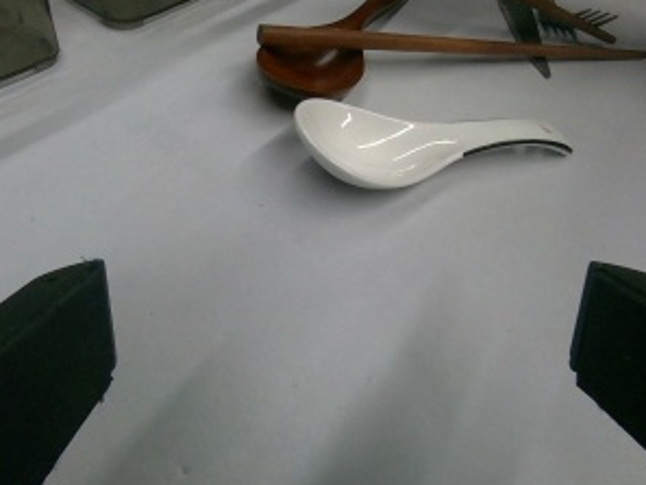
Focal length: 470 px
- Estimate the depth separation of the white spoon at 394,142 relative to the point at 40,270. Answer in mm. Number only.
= 48
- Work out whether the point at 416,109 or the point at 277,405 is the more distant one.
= point at 416,109
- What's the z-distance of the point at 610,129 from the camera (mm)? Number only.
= 242
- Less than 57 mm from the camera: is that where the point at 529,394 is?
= no
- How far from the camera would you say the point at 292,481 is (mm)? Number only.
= 112
